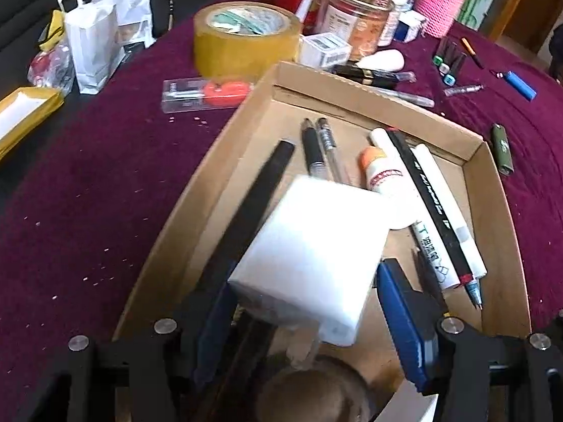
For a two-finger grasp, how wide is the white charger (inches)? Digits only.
1.7
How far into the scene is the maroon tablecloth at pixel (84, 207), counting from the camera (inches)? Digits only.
6.5
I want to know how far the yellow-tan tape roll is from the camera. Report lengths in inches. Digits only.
9.5
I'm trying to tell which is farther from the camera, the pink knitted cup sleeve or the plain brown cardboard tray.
pink knitted cup sleeve
